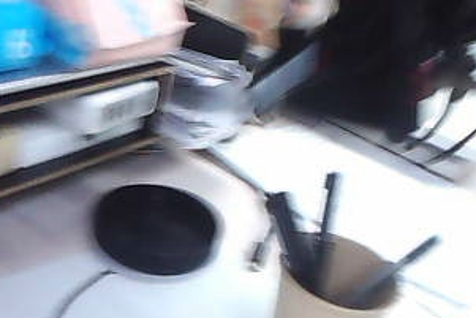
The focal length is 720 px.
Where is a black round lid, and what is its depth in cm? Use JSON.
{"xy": [157, 230], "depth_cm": 55.8}
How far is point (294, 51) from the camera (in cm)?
39.1
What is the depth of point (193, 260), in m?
0.53
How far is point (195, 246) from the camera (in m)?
0.55
